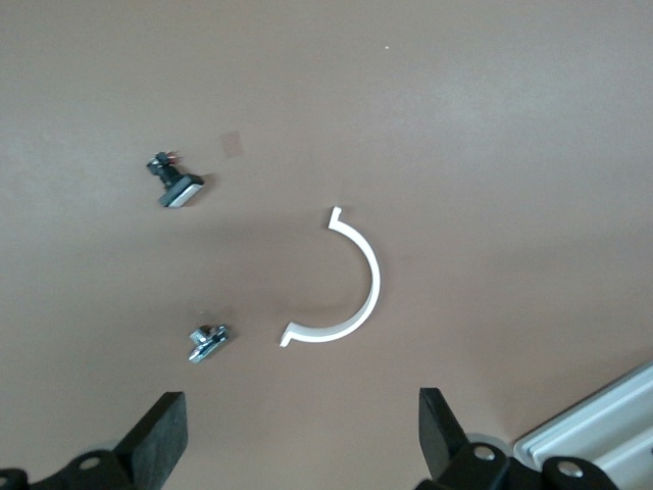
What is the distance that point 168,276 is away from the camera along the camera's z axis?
1.715 feet

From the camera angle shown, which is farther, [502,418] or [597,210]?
[502,418]

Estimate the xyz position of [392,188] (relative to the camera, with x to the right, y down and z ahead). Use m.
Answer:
(0.078, -0.076, 0.492)

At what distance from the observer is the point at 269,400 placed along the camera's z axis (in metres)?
0.56

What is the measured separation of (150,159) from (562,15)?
0.52 metres

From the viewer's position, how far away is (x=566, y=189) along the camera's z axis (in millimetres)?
487

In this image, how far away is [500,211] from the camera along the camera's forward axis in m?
0.49

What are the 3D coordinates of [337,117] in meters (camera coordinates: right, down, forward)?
(0.009, -0.159, 0.477)

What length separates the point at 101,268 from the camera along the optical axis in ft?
1.71

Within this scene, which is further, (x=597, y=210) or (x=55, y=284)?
(x=55, y=284)

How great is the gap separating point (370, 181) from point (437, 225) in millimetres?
101

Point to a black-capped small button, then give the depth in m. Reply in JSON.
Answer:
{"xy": [176, 185], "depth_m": 0.476}

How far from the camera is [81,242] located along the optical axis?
516mm

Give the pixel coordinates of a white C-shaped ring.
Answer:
(373,287)

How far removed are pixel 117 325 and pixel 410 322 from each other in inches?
15.70

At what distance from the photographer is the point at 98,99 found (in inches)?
18.82

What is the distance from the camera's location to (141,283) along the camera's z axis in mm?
525

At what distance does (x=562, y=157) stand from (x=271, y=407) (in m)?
0.50

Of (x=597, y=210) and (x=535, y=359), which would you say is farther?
(x=535, y=359)
